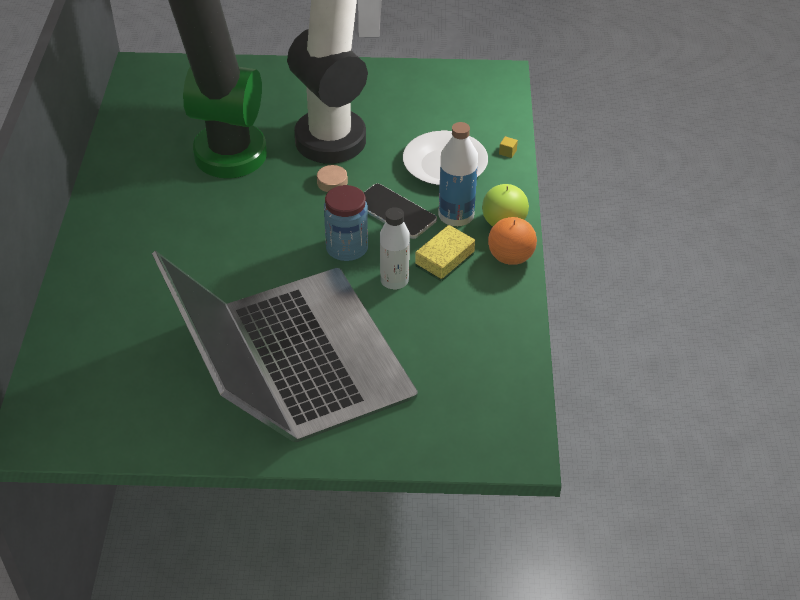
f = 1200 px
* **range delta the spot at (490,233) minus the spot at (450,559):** -0.41 meters
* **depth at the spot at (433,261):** 2.02 meters
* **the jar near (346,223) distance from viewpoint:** 2.00 meters
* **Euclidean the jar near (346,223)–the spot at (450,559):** 0.82 meters
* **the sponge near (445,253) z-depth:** 2.03 meters
